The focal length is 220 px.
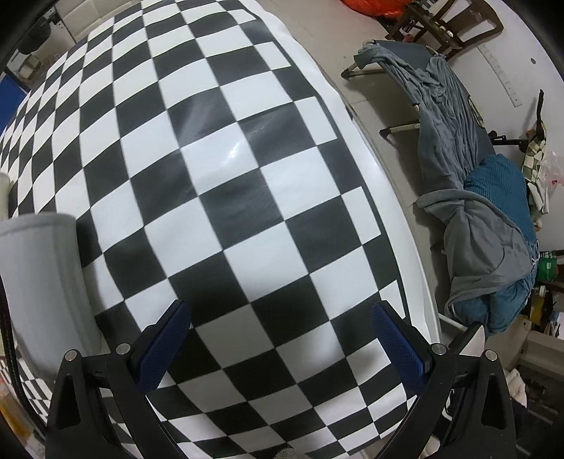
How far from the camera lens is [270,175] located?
5.46 inches

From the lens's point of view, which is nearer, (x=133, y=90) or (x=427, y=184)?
(x=133, y=90)

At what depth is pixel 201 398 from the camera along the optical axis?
135 millimetres

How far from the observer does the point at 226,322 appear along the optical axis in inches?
5.42

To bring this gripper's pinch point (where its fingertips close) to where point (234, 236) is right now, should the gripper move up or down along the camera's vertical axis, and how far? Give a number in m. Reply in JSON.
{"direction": "up", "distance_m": 0.039}

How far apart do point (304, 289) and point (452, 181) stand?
939mm

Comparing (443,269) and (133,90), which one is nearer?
(133,90)

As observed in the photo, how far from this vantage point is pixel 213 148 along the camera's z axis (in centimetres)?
13.3

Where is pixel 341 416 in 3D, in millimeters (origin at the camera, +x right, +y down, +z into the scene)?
(58, 169, 153)

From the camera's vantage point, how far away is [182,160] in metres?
0.130

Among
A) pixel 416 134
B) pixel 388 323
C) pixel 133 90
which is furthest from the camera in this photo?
pixel 416 134

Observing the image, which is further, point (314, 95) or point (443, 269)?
point (443, 269)

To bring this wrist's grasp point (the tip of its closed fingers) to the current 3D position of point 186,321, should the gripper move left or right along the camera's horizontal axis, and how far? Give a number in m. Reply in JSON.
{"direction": "left", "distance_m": 0.054}

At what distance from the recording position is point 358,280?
149 mm

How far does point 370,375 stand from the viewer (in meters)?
0.154

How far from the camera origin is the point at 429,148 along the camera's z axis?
2.256ft

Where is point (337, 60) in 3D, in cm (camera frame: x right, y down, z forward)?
(31.7, -101.0, 89.1)

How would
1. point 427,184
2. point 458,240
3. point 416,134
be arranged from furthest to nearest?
point 416,134 > point 427,184 > point 458,240

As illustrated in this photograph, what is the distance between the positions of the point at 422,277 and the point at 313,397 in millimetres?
138

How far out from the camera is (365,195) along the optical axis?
148 millimetres

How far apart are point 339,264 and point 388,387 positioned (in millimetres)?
143

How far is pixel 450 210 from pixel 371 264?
911 millimetres

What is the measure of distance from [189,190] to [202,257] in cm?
4.5

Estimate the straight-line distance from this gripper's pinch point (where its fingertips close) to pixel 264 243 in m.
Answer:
0.038

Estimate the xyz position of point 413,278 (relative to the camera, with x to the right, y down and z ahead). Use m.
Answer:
(0.111, 0.032, 0.156)

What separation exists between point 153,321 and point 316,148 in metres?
0.170

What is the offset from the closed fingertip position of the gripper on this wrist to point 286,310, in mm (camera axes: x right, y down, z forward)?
(2, 11, 14)
